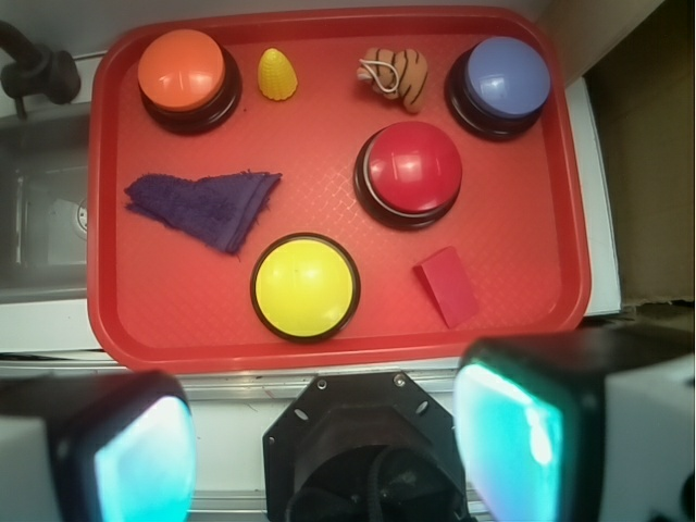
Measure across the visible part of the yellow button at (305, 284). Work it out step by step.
Real span ≈ 8.3 cm
Endpoints: (305, 234), (305, 340)
Apparent span = 340 - 234 = 106 px
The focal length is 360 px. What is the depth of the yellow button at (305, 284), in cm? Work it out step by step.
Distance from the camera = focal length · real span / apparent span = 360 · 8.3 / 106 = 28.2 cm
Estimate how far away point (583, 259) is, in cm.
30.6
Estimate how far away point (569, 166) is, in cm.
31.2
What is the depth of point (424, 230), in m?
0.321
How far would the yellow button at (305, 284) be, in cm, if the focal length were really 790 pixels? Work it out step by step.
Distance from the camera = focal length · real span / apparent span = 790 · 8.3 / 106 = 61.9 cm
